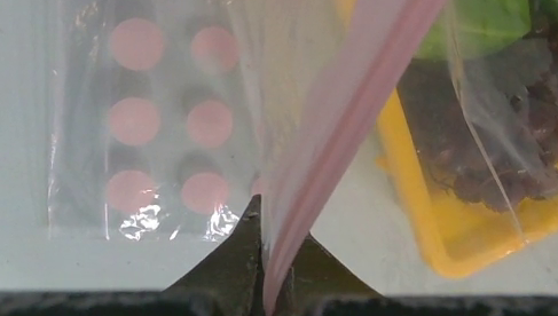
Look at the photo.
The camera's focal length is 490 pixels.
Camera distance of pixel (503, 6), in centimetres? Leave out the unit.
25.1

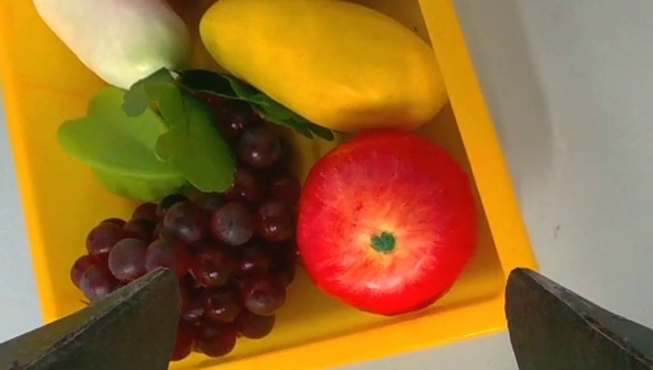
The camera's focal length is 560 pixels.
Camera distance of pixel (8, 352), in centimetres? Leave out the unit.
8.9

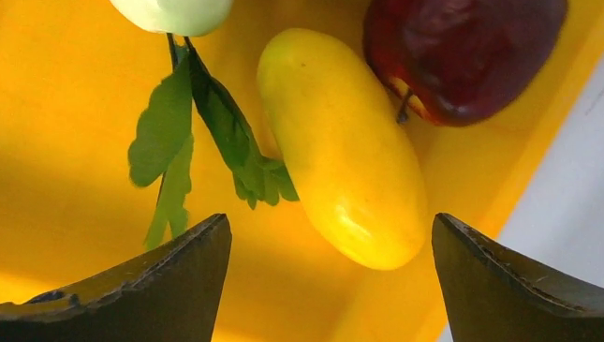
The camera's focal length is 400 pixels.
Camera distance of pixel (101, 156), in centimetres? Leave out the unit.
19.4

